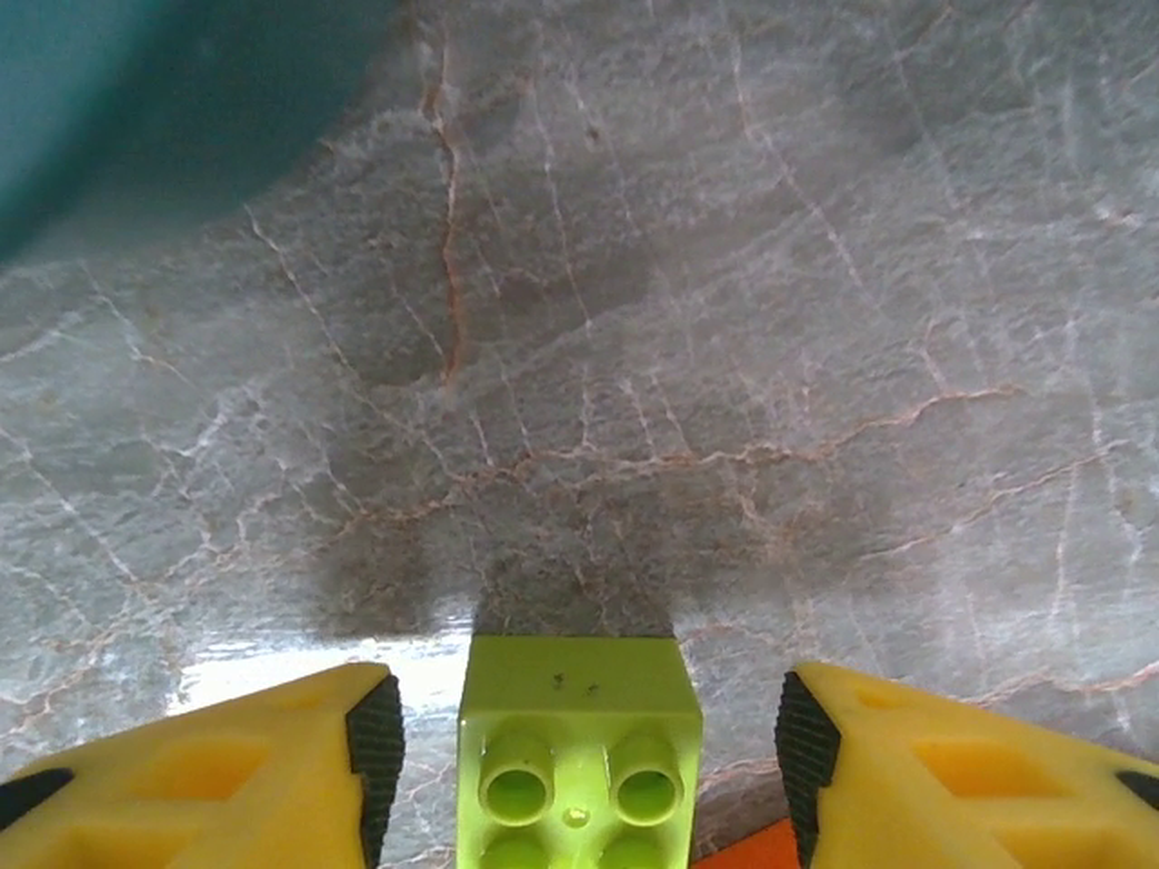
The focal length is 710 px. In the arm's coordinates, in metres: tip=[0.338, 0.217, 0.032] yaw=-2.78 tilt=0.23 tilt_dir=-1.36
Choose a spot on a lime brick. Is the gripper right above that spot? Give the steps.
Lime brick: pixel (576, 696)
Where the gripper would land: (589, 694)
Gap right in the picture ≈ -0.002 m
Gap up in the picture ≈ 0.000 m
Picture right, in the arm's axes = (cos(yaw), sin(yaw)) = (cos(-2.78), sin(-2.78)) = (-0.935, -0.354)
Picture up, in the arm's axes = (-sin(yaw), cos(yaw)) = (0.354, -0.935)
Move = gap right × picture right + gap up × picture up = -0.002 × (-0.935, -0.354) + 0.000 × (0.354, -0.935) = (0.002, 0.001) m
Goal = tip + move = (0.338, 0.217) + (0.002, 0.001) = (0.340, 0.218) m
Length of the move = √(0.002² + 0.001²) = 0.002 m
Lined up (within 0.02 m)? 0.002 < 0.02, so yes
